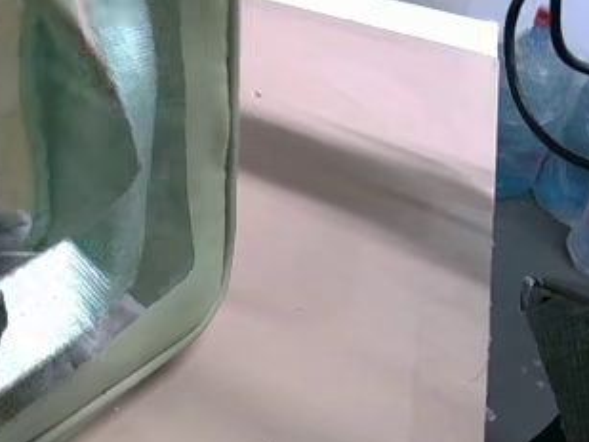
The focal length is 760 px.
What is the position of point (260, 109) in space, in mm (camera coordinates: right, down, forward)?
(-21, -65, 445)

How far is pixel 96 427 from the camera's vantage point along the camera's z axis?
0.748ft

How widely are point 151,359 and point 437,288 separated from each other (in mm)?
137

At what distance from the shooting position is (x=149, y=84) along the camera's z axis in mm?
214

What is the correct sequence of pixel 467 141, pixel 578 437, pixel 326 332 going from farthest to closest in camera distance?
pixel 467 141
pixel 326 332
pixel 578 437

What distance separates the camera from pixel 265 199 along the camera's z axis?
14.33 inches

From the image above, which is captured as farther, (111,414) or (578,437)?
(111,414)

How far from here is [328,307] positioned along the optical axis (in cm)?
30.6

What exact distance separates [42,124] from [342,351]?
13.6cm

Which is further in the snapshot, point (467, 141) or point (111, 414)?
point (467, 141)

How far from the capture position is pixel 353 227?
1.180 ft

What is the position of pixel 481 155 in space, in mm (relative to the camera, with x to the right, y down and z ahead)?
(106, -37, 454)

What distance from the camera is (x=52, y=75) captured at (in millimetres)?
223

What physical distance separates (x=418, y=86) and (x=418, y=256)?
0.21 metres

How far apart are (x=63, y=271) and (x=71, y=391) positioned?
1.46 inches

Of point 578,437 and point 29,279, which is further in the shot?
point 29,279

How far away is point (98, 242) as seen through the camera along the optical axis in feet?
0.77

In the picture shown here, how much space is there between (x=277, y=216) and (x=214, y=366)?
0.352 ft

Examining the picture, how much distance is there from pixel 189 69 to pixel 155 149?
26 mm

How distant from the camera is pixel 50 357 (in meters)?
0.21

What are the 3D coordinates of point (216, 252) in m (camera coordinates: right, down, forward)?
(-0.028, 0.011, 0.263)

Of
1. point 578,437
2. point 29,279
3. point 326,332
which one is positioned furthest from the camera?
point 326,332

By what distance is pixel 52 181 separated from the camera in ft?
0.80
